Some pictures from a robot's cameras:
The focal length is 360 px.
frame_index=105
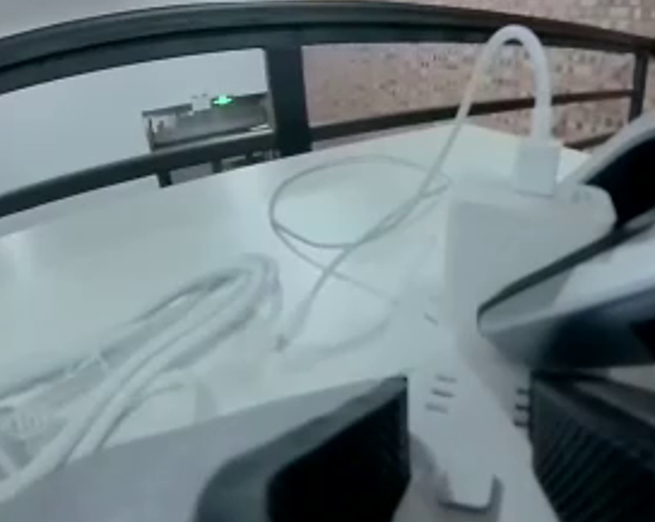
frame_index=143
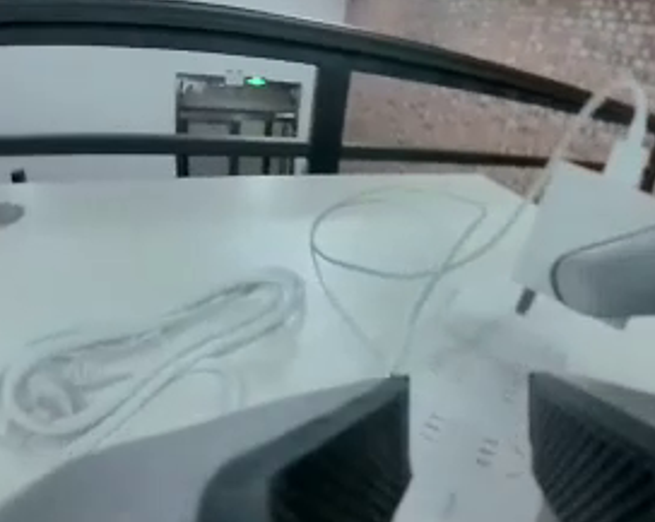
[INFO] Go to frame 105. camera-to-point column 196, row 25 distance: 498 millimeters.
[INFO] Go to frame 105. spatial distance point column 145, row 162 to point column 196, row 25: 235 millimeters.
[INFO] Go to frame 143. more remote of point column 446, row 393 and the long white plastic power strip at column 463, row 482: Point column 446, row 393.
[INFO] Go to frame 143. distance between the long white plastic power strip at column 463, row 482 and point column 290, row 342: 135 millimeters.
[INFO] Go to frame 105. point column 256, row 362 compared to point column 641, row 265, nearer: Point column 641, row 265.
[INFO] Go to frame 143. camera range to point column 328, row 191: 494 millimeters.
